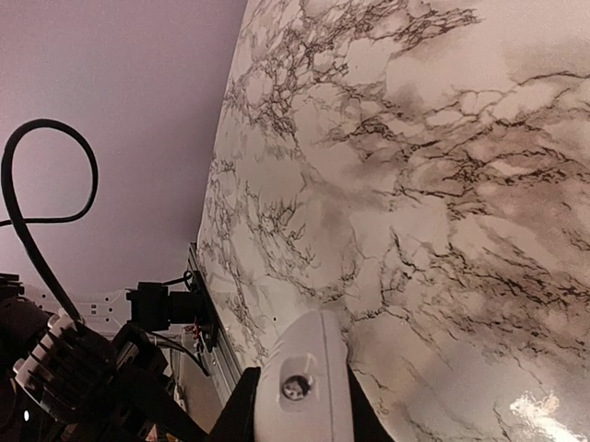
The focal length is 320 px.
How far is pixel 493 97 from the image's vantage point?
0.123m

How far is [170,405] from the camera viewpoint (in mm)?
142

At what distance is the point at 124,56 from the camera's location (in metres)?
0.557

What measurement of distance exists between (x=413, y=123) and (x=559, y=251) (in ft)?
0.358

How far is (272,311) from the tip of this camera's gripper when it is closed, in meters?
0.228

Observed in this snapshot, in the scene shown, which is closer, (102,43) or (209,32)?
(102,43)

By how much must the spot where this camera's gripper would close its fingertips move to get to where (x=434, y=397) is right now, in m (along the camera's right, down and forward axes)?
(0.075, 0.043, 0.043)

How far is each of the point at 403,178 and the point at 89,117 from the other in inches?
25.67

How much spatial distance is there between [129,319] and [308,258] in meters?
0.373

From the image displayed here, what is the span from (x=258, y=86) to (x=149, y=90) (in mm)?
329

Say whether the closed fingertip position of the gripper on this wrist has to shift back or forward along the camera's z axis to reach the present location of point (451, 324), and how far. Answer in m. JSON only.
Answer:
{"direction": "forward", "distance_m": 0.044}

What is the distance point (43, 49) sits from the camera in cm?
47.1

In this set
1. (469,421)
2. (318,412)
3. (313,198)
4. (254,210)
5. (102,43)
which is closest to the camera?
(318,412)

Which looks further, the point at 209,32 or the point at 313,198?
the point at 209,32

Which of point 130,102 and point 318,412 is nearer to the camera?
point 318,412

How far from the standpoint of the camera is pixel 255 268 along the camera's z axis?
365 millimetres

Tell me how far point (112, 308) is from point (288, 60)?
45.4 centimetres

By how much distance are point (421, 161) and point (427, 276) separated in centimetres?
6.3

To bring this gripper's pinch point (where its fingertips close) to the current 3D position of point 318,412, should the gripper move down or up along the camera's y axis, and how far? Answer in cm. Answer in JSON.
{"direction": "up", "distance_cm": 1.6}

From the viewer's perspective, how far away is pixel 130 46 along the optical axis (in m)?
0.555

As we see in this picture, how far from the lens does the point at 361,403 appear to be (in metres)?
0.069

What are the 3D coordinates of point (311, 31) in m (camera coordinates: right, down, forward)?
(0.025, -0.197, 0.294)

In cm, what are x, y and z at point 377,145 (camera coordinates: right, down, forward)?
(5.9, -4.8, 19.9)

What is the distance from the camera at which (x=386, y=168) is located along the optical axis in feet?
0.624

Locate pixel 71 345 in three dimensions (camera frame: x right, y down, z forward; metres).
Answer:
(-0.073, 0.043, 0.084)

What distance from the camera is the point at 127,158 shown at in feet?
2.052

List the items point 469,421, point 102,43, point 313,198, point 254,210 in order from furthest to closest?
1. point 102,43
2. point 254,210
3. point 313,198
4. point 469,421
